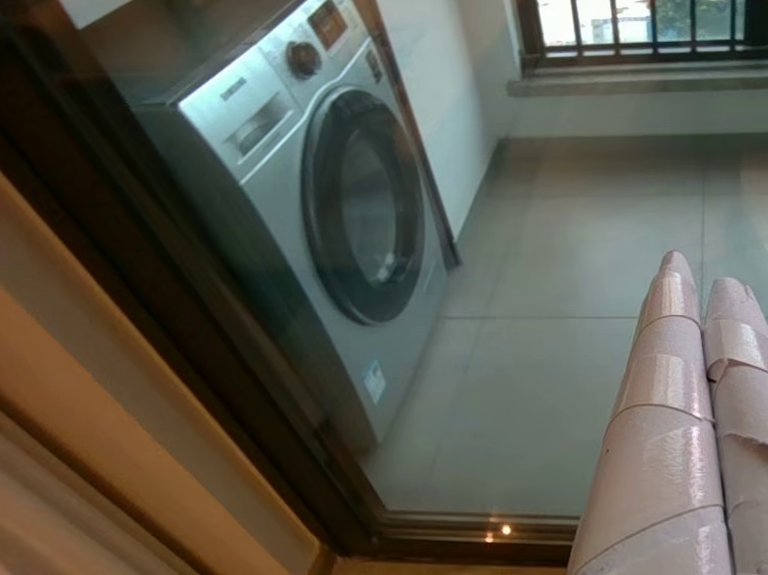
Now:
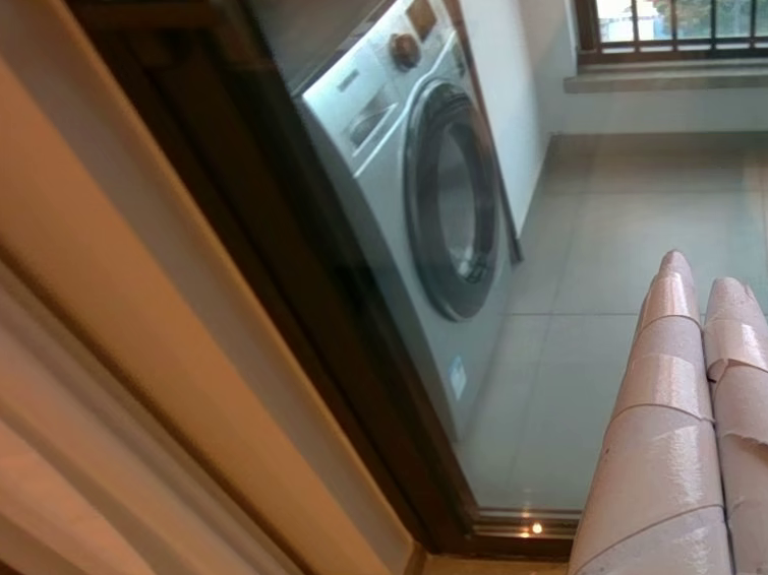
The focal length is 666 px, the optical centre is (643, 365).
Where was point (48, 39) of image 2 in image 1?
out of view
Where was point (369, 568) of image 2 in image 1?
[270, 571]
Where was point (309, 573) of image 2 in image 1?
out of view
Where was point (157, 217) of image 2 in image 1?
out of view
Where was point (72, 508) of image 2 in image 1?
out of view
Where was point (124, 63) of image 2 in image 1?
out of view
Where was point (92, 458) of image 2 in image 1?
out of view
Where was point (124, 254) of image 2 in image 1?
out of view
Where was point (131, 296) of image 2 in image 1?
out of view
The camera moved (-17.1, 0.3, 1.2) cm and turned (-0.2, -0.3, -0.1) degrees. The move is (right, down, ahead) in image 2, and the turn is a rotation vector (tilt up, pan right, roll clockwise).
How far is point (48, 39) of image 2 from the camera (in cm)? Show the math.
Match in image 1: out of view, so can't triangulate
Depth ≈ 49.1 cm
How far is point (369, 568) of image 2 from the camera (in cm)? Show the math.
Match in image 1: (270, 571)
Lens distortion: small
Corrected for the turn = (270, 571) rotated by (0.2, 0.3, 0.1) degrees = (275, 567)
Disparity in x = 275 − 369 = -94 px
Pixels from centre = 275 − 643 = -368 px
Depth = (focal length × move right − pixels from centre × move ahead) ÷ disparity = (666 × (-17.1) − (-368) × 1.2) ÷ (-94) = (-11388.6 − (-441.6)) ÷ (-94) = -10947 ÷ (-94) = 116.5 cm
